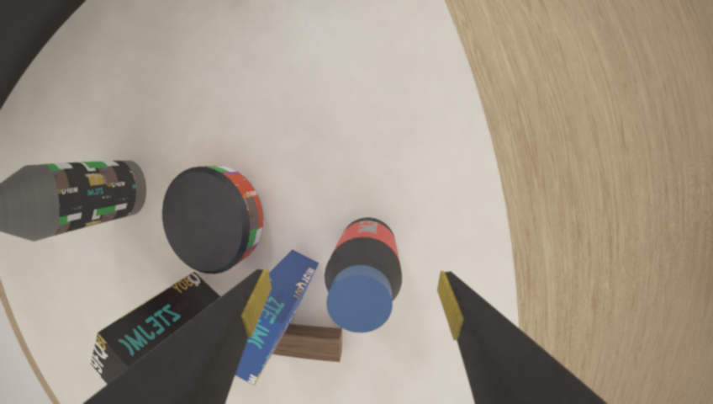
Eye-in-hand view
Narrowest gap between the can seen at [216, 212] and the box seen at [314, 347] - 6 cm
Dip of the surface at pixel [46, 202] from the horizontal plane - 90°
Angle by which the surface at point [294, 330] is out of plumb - 1°
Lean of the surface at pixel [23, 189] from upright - 24°
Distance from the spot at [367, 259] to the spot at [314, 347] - 13 cm
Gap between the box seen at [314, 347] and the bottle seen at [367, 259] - 6 cm
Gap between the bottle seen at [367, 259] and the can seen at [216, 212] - 6 cm
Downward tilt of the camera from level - 81°
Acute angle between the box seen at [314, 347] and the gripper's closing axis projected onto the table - 1°
